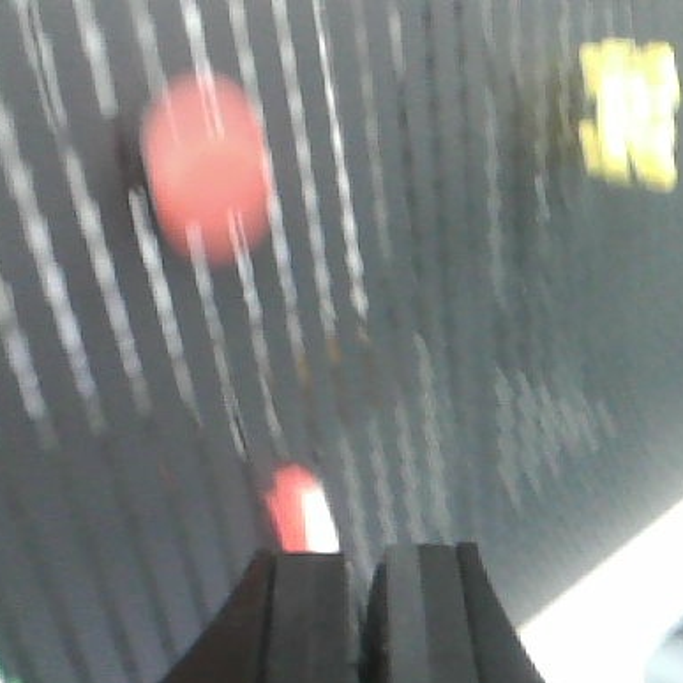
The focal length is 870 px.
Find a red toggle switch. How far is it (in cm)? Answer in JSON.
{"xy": [203, 150], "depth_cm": 25.2}
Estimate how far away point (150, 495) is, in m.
0.307
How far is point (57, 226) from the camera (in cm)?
25.9
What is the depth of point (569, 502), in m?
0.495
